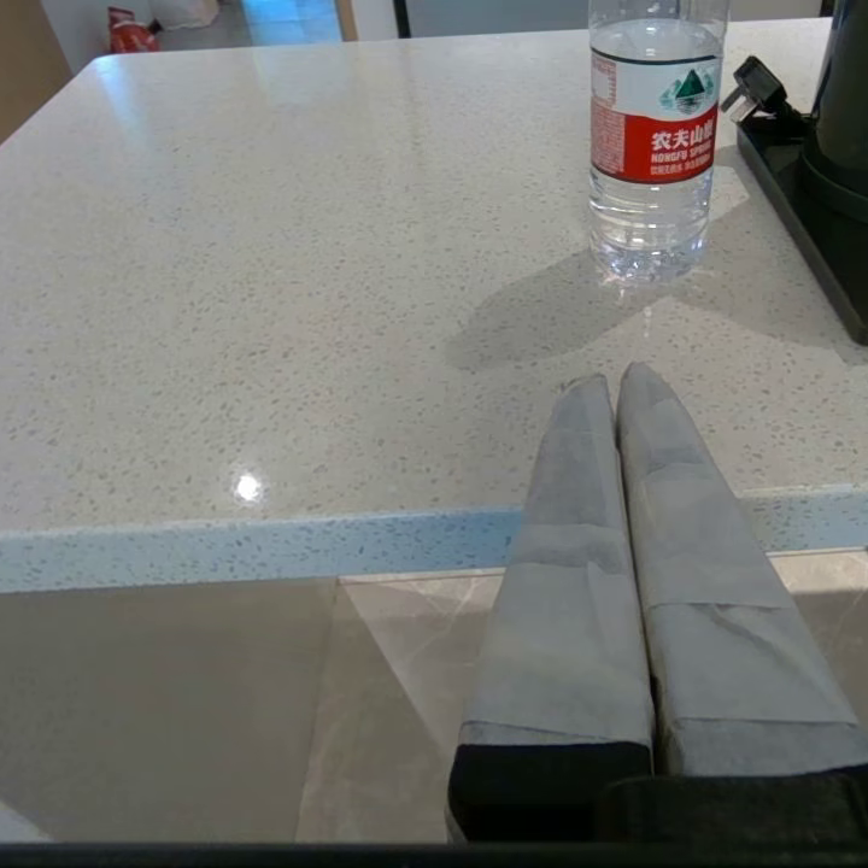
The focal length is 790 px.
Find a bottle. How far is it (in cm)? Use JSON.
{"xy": [655, 37], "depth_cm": 34.7}
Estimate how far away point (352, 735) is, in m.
1.19
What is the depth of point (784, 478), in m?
0.33
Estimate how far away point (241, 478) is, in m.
0.34
